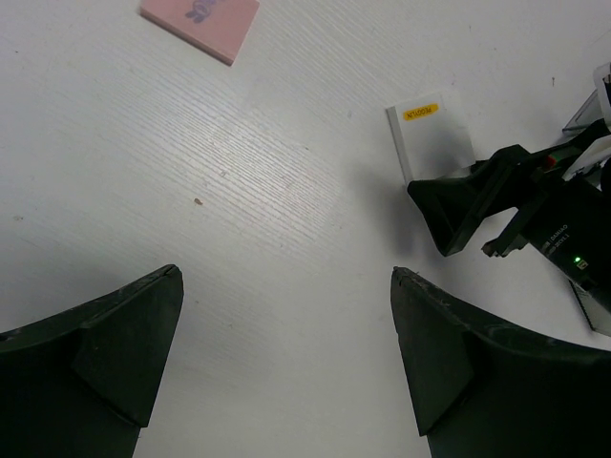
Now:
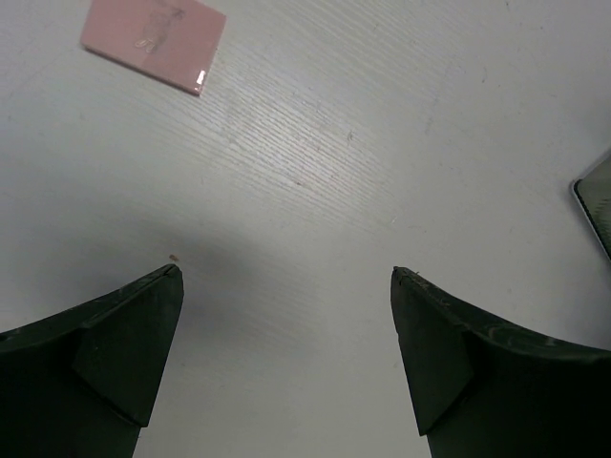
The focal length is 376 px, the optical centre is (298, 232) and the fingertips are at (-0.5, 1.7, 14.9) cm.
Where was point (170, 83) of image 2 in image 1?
[209, 52]
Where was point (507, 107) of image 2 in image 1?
[470, 106]
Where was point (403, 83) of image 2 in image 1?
[391, 77]
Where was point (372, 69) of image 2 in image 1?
[369, 63]
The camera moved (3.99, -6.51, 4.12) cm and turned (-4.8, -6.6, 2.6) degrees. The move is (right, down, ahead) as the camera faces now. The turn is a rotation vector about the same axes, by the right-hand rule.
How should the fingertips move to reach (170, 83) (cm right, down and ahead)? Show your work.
Match in image 1: (209, 52)
Lens distortion: small
Without the rotation = (209, 52) rotated by (4.8, 6.6, -2.6) degrees = (242, 20)
Disparity in x = 242 − 170 = 72 px
Pixels from centre = 242 − 298 = -56 px
Depth = (focal length × move right − pixels from centre × move ahead) ÷ disparity = (376 × 3.99 − (-56) × 4.12) ÷ 72 = (1500.24 − (-230.72)) ÷ 72 = 1730.96 ÷ 72 = 24.0 cm
Right of the camera ≈ -8.3 cm
Down from the camera ≈ -9.6 cm
Offset = (right, down, depth) − fingertips = (-8.3, -9.6, 24.0) − (-0.5, 1.7, 14.9) = (-7.8, -11.3, 9.1) cm
Is that point where the fingertips would close? no
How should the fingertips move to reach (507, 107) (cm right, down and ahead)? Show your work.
Match in image 1: (470, 106)
Lens distortion: small
Without the rotation = (470, 106) rotated by (4.8, 6.6, -2.6) degrees = (525, 51)
Disparity in y = 51 − 107 = -56 px
Pixels from centre = 51 − 232 = -181 px
Depth = (focal length × move down − pixels from centre × move ahead) ÷ disparity = (376 × (-6.51) − (-181) × 4.12) ÷ (-56) = (-2447.76 − (-745.72)) ÷ (-56) = -1702.04 ÷ (-56) = 30.4 cm
Right of the camera ≈ 17.1 cm
Down from the camera ≈ -10.3 cm
Offset = (right, down, depth) − fingertips = (17.1, -10.3, 30.4) − (-0.5, 1.7, 14.9) = (17.6, -12.0, 15.5) cm
Is that point where the fingertips would close? no
